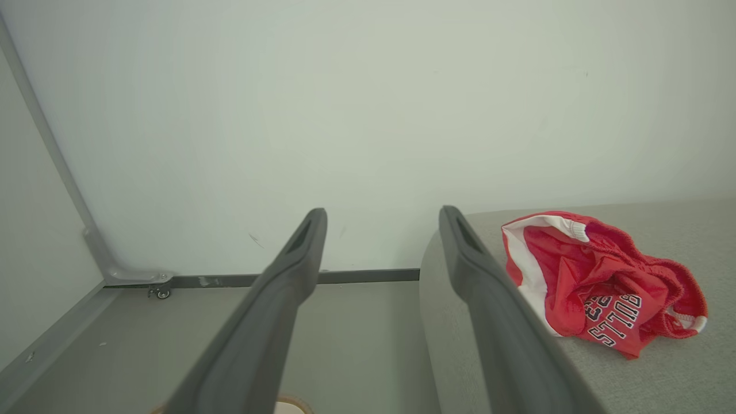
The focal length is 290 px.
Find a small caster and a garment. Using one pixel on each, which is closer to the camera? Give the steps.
Small caster: pixel (162, 289), depth: about 89.8 cm
Garment: pixel (614, 296), depth: about 28.3 cm
Compare the depths: 28.3 < 89.8
Closer: garment
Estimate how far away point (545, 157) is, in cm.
70.6
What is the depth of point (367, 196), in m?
0.78
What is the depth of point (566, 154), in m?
0.70
